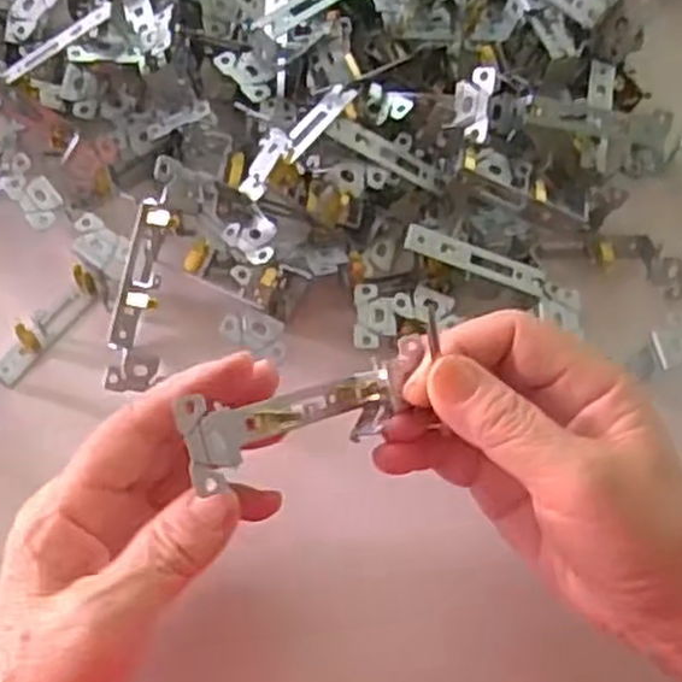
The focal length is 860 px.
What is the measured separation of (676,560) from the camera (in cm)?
28.9

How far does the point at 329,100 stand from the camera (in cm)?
40.4

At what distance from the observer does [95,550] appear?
11.54 inches

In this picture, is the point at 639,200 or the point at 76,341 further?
the point at 639,200

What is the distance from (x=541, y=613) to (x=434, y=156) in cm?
22.1

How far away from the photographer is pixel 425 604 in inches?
14.50

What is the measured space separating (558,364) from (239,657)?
0.17 meters

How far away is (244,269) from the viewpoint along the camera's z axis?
40.3 cm

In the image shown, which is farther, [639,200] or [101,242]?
[639,200]

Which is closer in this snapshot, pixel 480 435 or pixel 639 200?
pixel 480 435

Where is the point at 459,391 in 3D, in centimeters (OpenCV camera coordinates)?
(4.2, 1.8, 30.5)

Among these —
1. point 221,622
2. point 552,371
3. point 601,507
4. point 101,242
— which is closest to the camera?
point 601,507

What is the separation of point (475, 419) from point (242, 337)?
0.441 ft

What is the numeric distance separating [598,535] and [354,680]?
13.2 cm

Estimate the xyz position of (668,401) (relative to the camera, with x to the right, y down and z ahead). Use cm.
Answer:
(15.9, 3.0, 42.4)

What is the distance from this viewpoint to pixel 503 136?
1.448ft

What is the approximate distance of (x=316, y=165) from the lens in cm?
41.6

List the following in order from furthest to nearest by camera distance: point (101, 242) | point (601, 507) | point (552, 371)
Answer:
point (101, 242) → point (552, 371) → point (601, 507)

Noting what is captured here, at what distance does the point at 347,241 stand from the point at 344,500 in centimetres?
12.6

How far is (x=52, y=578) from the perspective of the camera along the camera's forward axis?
28.1 cm

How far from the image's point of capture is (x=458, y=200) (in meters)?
0.46

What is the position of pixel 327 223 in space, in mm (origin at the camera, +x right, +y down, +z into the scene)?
(-7, -55, 412)

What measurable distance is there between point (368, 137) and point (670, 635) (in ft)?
0.82
